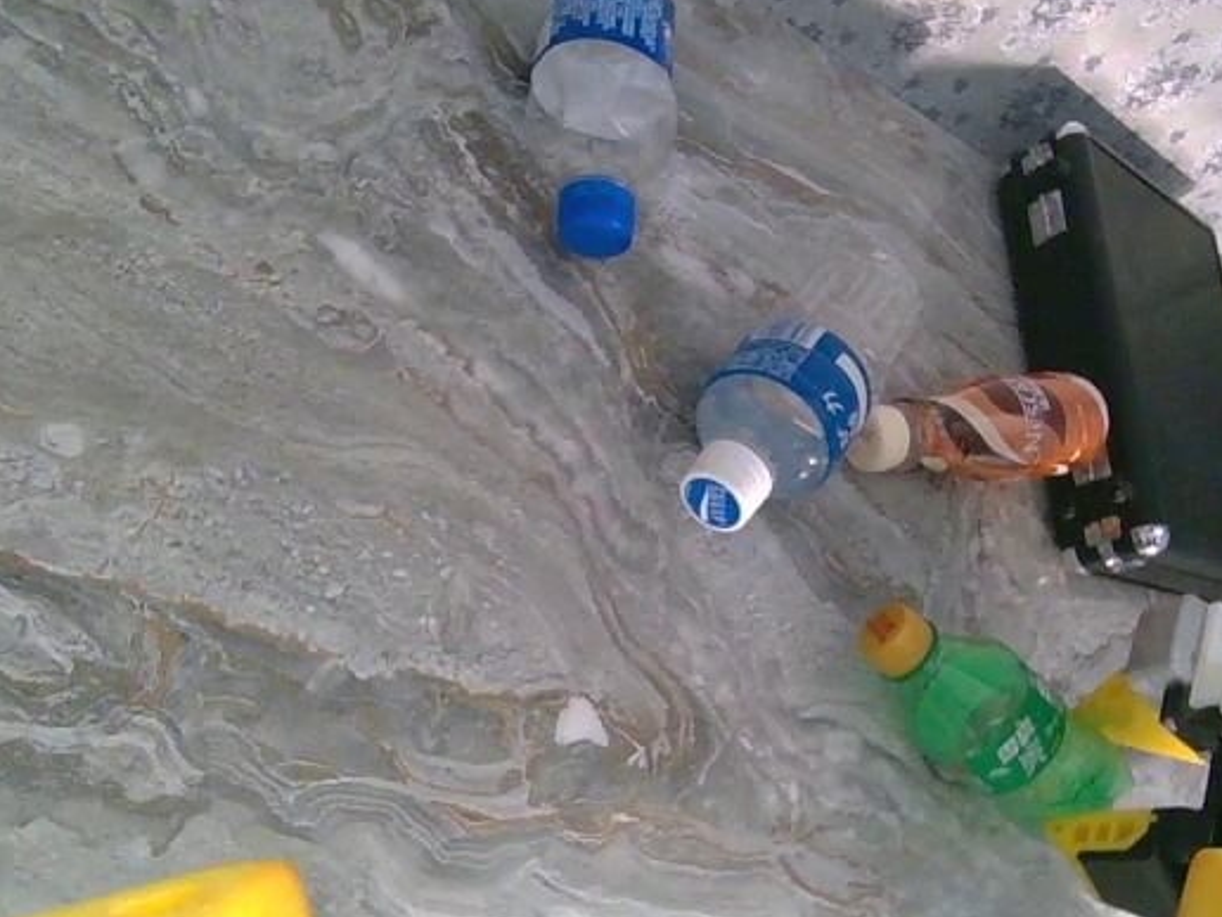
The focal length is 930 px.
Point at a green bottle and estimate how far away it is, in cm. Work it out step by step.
Position in the image: (991, 728)
Edges: (871, 617), (1086, 811)
Apparent size = sqrt((1086 - 871)^2 + (811 - 617)^2) = 290 px
Real size ≈ 13.3 cm
Distance from the camera = focal length * real size / apparent size = 930 * 13.3 / 290 = 42.7 cm
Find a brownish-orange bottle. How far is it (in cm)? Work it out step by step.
Position in the image: (1038, 425)
Edges: (975, 383), (980, 478)
Apparent size = sqrt((980 - 975)^2 + (478 - 383)^2) = 95 px
Real size ≈ 4.9 cm
Distance from the camera = focal length * real size / apparent size = 930 * 4.9 / 95 = 48.0 cm
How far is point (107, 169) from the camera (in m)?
0.281
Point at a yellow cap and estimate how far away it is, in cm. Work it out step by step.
Position in the image: (896, 638)
Edges: (872, 664), (919, 617)
Apparent size = sqrt((919 - 872)^2 + (664 - 617)^2) = 66 px
Real size ≈ 3.0 cm
Distance from the camera = focal length * real size / apparent size = 930 * 3.0 / 66 = 42.3 cm
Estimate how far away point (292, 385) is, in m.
0.300
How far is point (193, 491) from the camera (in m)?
0.274
